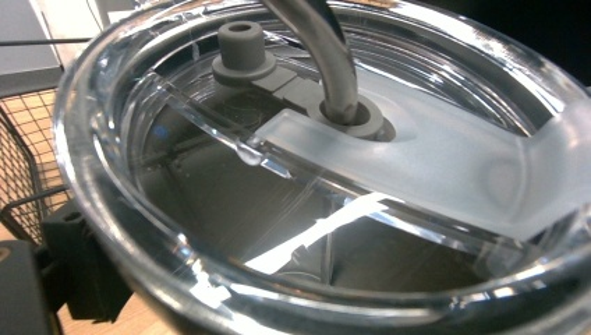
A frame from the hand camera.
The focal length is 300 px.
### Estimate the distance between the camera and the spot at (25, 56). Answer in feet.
Approximately 4.5 ft

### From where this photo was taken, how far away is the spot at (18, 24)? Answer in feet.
Approximately 4.3 ft

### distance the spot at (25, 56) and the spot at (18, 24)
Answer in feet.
Approximately 0.4 ft

